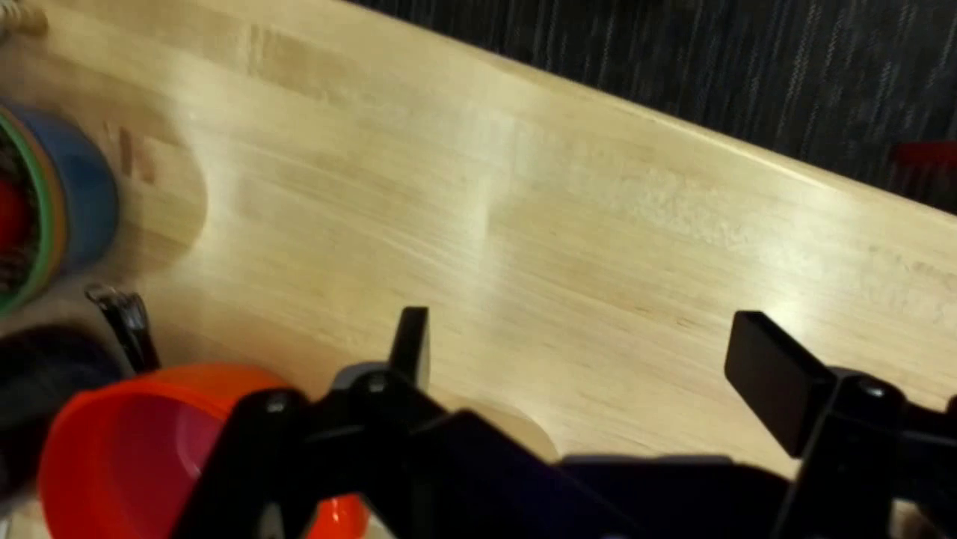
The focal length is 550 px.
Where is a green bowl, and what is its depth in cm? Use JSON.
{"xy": [25, 294], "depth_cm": 28.2}
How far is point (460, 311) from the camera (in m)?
0.313
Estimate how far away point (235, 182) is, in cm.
31.6
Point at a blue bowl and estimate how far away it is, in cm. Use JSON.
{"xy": [91, 199], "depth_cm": 30.2}
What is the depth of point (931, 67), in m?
1.098
